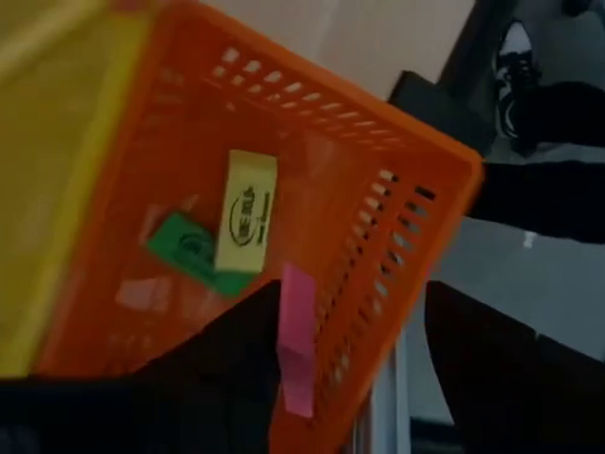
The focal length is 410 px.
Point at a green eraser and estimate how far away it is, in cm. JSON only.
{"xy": [189, 250], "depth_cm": 17.3}
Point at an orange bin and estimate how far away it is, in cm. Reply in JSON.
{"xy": [207, 164], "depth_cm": 17.2}
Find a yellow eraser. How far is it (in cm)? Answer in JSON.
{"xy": [243, 211], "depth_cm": 17.0}
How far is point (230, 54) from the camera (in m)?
0.124
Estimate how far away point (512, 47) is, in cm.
106.5
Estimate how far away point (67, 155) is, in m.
0.156
